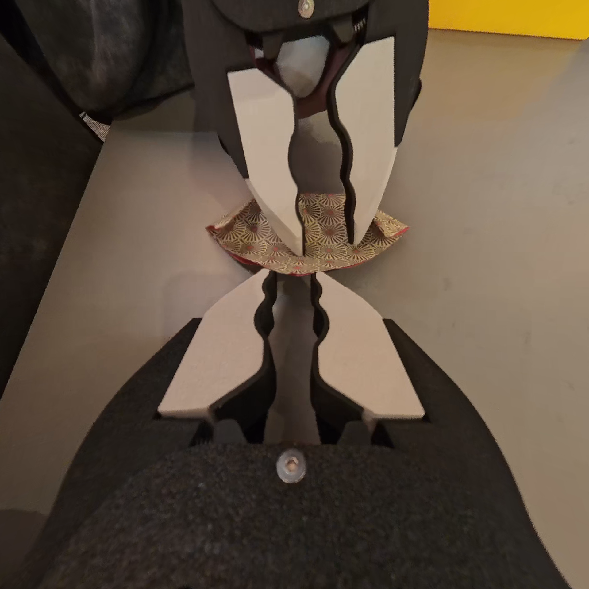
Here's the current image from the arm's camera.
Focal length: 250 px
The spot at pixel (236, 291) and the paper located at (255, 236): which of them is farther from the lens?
paper located at (255, 236)
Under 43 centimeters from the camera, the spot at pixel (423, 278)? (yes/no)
yes
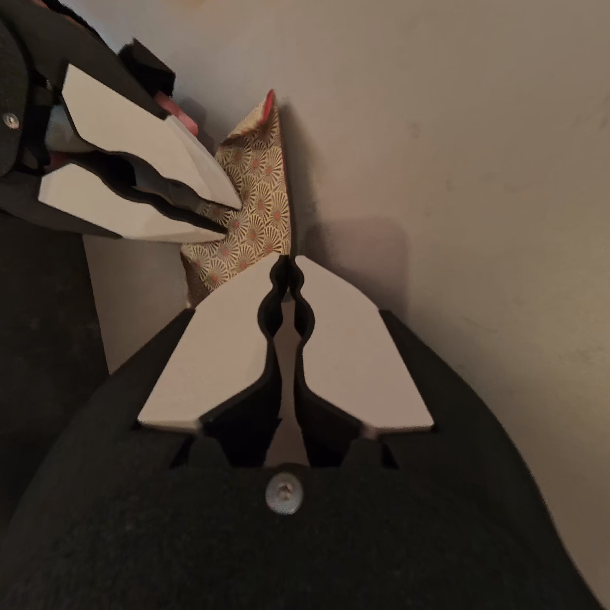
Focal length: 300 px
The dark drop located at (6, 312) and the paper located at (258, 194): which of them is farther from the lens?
dark drop
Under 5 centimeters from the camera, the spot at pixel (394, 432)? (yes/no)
no
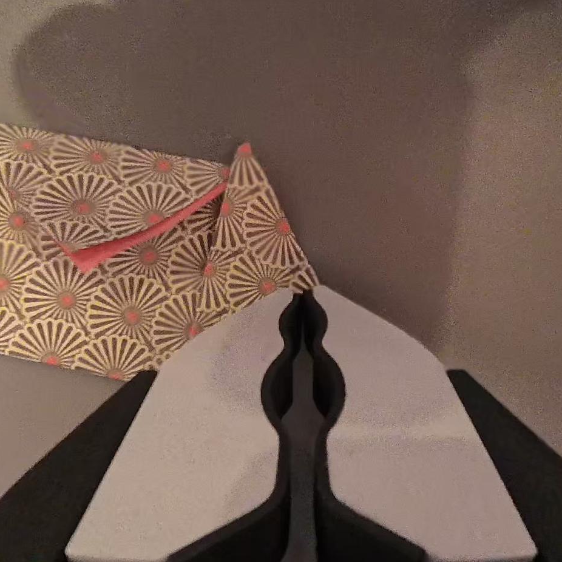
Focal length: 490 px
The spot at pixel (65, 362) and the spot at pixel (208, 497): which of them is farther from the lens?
spot at pixel (65, 362)
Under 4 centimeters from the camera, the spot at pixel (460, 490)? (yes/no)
no
